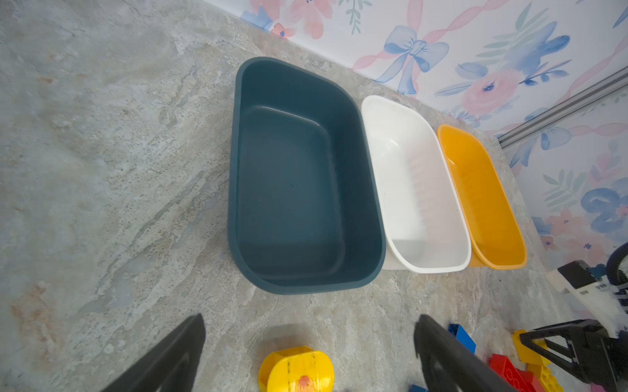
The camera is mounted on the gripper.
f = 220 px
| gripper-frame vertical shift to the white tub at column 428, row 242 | 13.0 centimetres down |
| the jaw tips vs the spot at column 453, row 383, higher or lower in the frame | higher |
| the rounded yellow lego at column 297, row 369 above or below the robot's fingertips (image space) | below |
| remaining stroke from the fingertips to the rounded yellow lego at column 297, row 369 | 4.8 centimetres |
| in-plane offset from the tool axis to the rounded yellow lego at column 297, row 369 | 0.8 centimetres to the left / 12.0 centimetres down |
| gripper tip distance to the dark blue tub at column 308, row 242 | 17.4 centimetres |
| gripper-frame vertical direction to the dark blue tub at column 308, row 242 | down |
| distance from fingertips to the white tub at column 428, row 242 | 32.7 centimetres |
